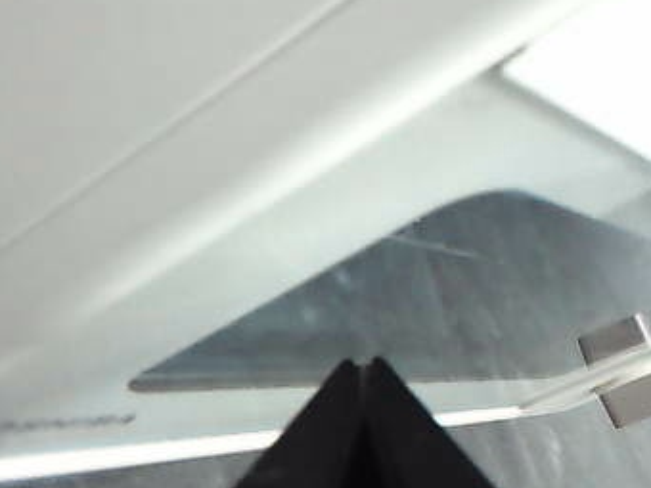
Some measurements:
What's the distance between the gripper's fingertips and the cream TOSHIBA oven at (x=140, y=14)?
59 millimeters.
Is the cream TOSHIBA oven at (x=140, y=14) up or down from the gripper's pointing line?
Up.
